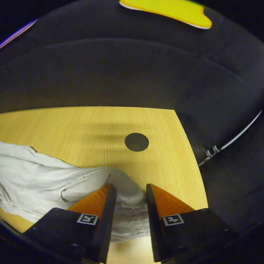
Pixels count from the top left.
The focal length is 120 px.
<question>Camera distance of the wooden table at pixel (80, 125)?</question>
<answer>0.292 m</answer>
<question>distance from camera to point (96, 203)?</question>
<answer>0.092 m</answer>
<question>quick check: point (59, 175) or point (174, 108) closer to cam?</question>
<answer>point (59, 175)</answer>
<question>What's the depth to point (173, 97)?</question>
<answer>0.324 m</answer>
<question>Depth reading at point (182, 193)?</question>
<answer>0.189 m</answer>
